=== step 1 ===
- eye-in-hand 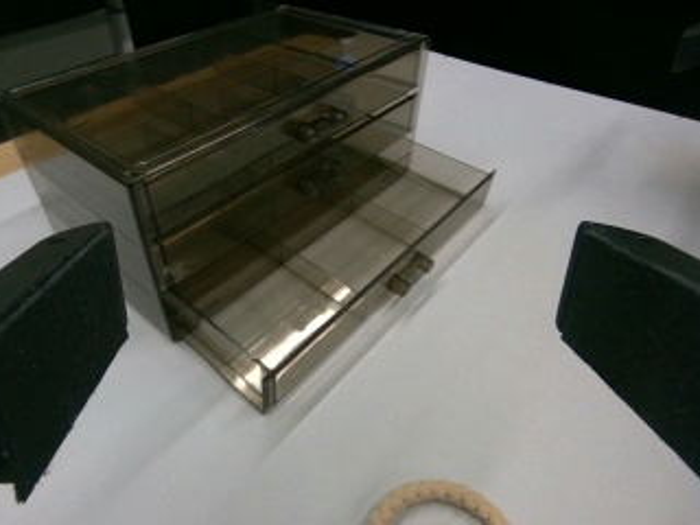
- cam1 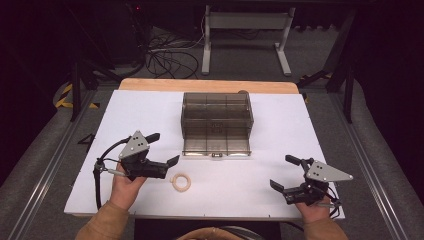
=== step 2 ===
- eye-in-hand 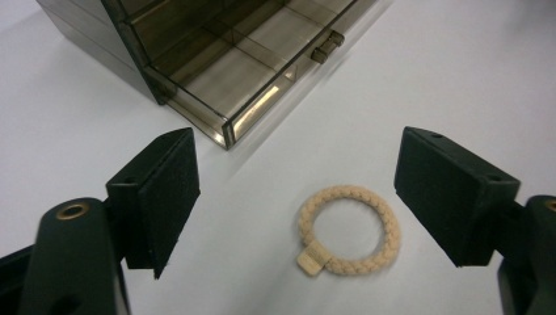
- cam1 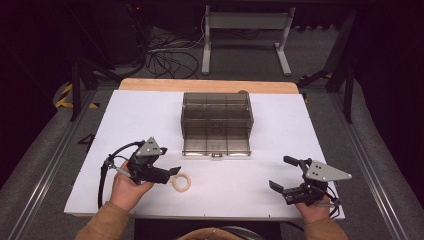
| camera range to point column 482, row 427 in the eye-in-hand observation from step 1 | 23 centimetres |
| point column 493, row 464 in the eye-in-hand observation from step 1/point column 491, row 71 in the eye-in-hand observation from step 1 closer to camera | point column 493, row 464 in the eye-in-hand observation from step 1 |
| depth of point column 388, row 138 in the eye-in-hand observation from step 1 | 34 centimetres |
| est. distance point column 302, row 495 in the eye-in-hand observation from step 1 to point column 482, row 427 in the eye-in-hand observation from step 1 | 9 centimetres |
